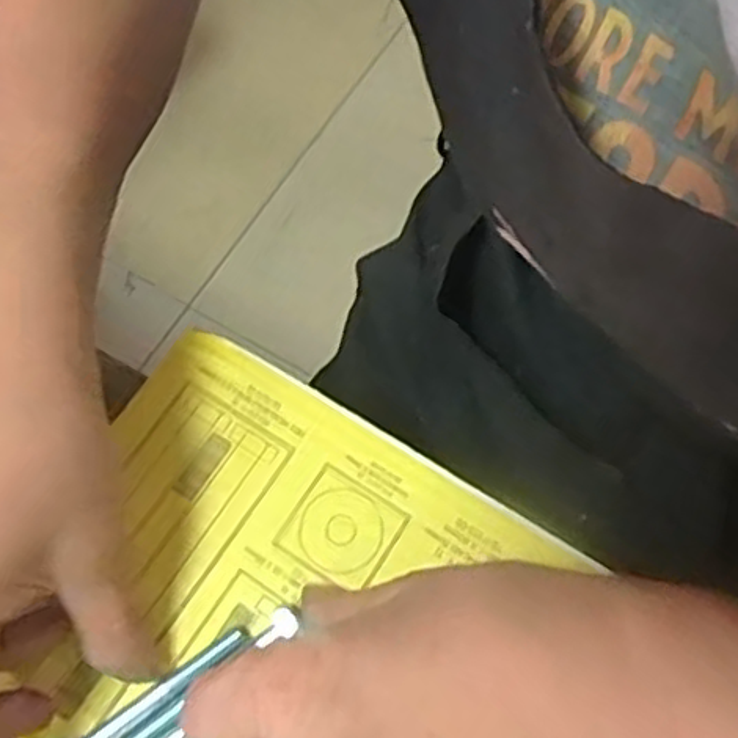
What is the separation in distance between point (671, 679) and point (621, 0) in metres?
0.160

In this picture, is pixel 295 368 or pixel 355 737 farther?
pixel 295 368

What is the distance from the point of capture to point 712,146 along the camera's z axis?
20.8 centimetres

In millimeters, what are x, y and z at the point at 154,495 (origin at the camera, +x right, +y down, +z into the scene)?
(-78, 46, 336)

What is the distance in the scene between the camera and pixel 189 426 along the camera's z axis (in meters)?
0.343

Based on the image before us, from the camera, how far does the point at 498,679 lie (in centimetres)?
21.5

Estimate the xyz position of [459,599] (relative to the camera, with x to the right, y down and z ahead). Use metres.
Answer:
(0.023, 0.058, 0.230)

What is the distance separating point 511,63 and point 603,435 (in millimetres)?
148

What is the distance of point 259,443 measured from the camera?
13.33 inches

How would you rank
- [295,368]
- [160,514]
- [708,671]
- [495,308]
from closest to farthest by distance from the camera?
[708,671], [160,514], [495,308], [295,368]

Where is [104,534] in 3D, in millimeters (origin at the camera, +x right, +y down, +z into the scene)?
(-81, 51, 284)

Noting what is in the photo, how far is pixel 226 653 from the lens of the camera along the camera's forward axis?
0.310m

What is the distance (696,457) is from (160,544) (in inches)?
7.47

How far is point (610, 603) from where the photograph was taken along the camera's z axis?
0.727 feet

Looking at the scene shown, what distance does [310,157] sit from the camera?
119.4 centimetres

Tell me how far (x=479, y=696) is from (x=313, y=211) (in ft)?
3.303

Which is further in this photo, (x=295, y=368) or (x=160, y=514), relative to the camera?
(x=295, y=368)

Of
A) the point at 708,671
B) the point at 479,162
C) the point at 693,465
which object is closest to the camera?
the point at 708,671

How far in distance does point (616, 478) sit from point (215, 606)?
147 millimetres

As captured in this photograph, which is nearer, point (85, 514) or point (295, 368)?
point (85, 514)

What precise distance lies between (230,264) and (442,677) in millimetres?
958

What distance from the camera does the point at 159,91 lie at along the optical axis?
34.8 centimetres

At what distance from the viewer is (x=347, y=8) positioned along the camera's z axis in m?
1.213
